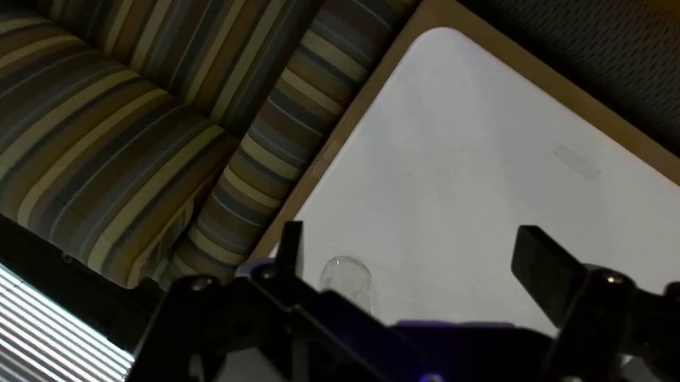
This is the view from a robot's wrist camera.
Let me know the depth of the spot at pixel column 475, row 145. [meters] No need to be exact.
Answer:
About 0.59 m
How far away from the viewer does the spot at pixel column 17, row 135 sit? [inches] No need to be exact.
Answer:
About 25 in
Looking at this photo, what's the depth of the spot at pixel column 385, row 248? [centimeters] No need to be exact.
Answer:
About 66 cm
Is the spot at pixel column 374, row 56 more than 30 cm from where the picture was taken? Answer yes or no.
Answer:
Yes
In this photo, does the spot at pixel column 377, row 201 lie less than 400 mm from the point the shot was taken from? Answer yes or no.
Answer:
No
